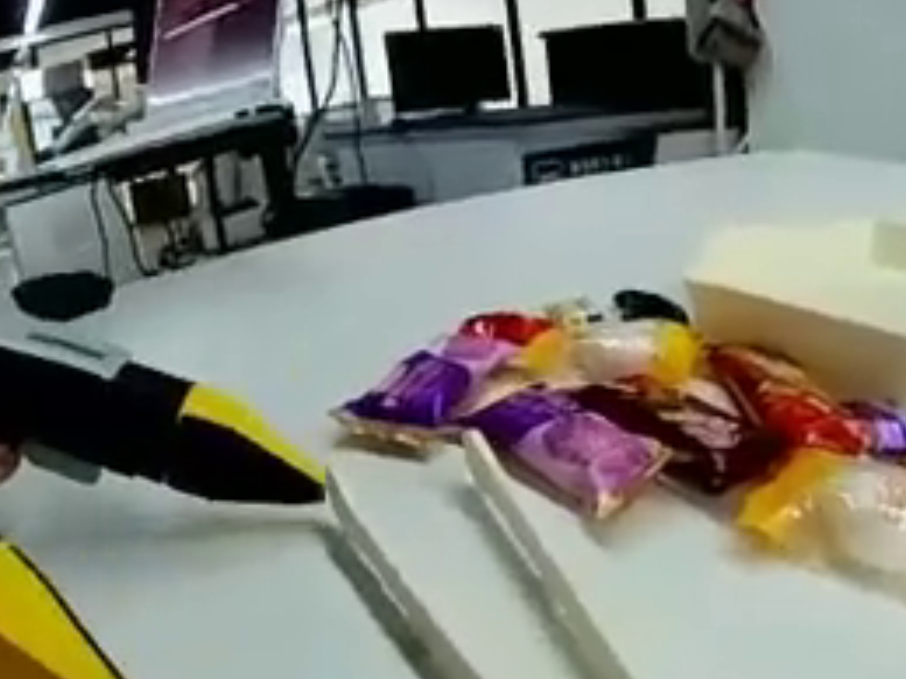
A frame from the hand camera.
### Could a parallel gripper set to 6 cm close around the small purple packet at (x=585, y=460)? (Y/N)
Y

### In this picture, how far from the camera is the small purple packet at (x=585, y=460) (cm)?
Approximately 20.4 cm

